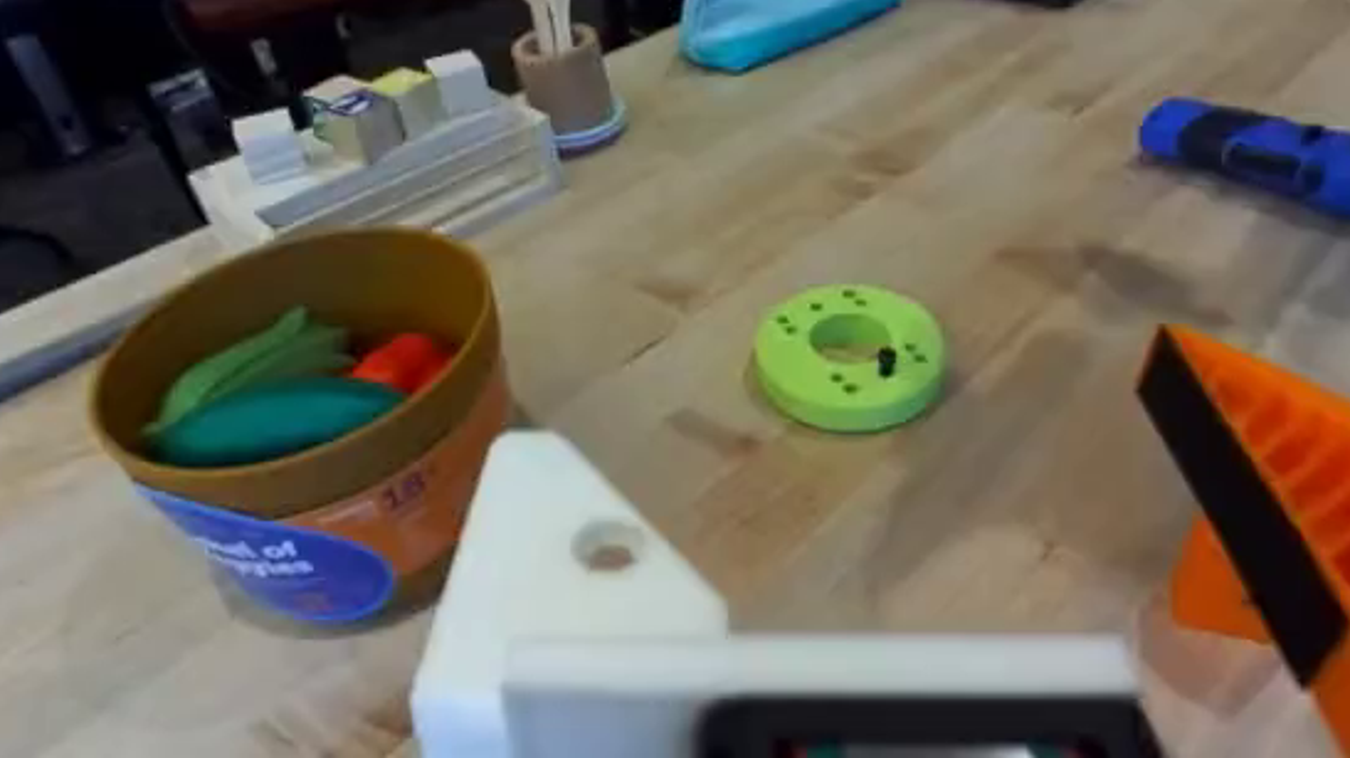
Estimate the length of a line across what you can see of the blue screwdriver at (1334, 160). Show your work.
Real size ~ 4.6 cm
Edge pixels: (1323, 213), (1341, 128)
Size in the image = sqrt((1341 - 1323)**2 + (213 - 128)**2) = 87 px
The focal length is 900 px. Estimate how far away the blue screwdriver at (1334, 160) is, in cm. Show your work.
Distance from the camera = focal length * real size / size in the image = 900 * 4.6 / 87 = 47.6 cm
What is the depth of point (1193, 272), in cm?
47.3
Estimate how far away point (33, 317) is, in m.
0.516
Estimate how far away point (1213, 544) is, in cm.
30.7
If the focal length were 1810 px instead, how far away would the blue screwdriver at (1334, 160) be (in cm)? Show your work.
Distance from the camera = focal length * real size / size in the image = 1810 * 4.6 / 87 = 95.7 cm
